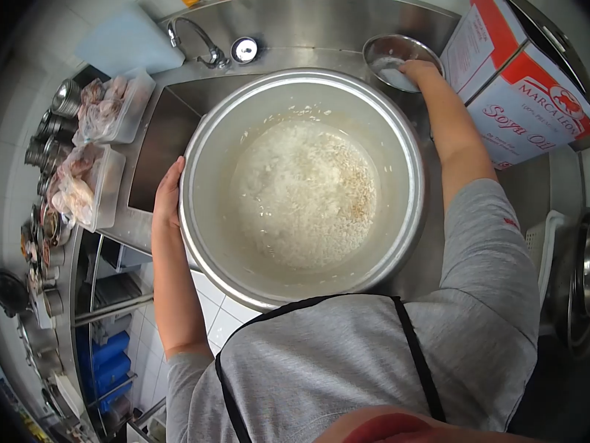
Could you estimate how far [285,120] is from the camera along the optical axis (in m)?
0.443

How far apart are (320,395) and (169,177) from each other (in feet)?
1.151

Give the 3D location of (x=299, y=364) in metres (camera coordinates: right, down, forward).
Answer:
(0.002, 0.130, 0.177)

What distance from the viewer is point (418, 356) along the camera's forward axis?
143 millimetres

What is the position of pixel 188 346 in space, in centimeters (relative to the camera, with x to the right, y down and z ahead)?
(-16.2, 18.4, 27.3)

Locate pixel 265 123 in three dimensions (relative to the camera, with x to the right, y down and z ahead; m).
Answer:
(-0.061, -0.199, 0.432)

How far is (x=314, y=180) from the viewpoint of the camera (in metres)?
0.440

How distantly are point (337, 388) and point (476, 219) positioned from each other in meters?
0.198

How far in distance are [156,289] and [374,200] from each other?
1.393 ft

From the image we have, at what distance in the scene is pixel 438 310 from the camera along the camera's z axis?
0.150 m

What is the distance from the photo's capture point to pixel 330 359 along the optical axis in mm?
180

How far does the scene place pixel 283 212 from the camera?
450 mm

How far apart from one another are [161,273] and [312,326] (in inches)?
9.33

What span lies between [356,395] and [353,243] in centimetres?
31.7

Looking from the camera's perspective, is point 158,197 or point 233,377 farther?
point 158,197

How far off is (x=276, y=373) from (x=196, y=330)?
0.177 m

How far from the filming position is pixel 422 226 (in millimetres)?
264

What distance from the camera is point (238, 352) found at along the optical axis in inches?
8.02

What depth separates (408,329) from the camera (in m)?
0.175
